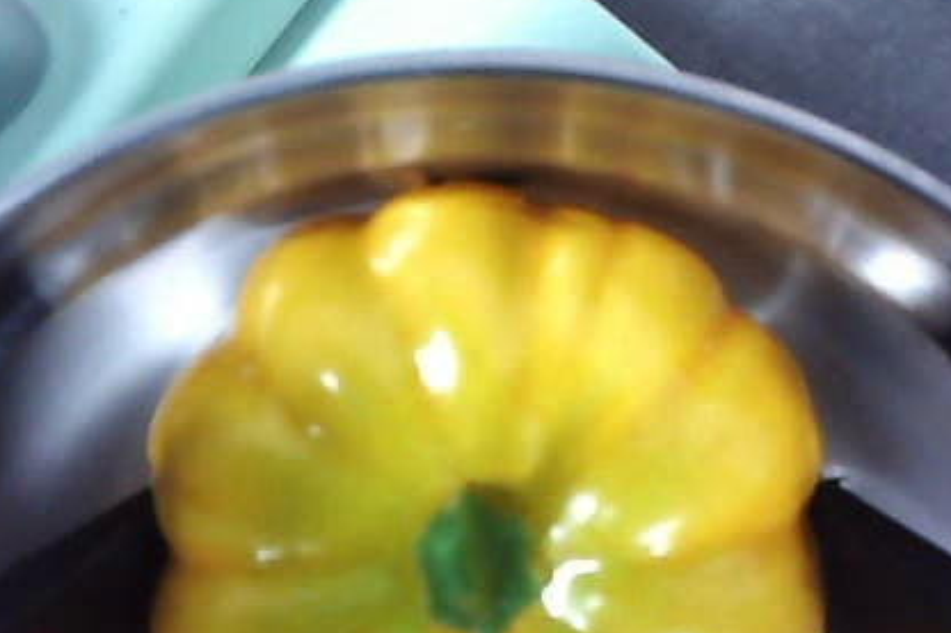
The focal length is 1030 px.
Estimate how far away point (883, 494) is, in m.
0.112
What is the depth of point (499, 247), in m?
0.098
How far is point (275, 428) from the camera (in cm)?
9.7
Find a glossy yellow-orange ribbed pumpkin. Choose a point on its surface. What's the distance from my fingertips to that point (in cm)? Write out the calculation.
Where the fingertips would meet: at (492, 520), depth ~ 12.3 cm
Glossy yellow-orange ribbed pumpkin: at (490, 609), depth ~ 9.1 cm
Forward = object depth - fingertip depth = 9.1 - 12.3 = -3.2 cm
Right of the fingertips ~ 0.0 cm
Down from the fingertips ~ 0.0 cm
Distance = sqrt(forward**2 + right**2 + down**2) = sqrt((-3.2)**2 + 0.0**2 + 0.0**2) = 3.2 cm
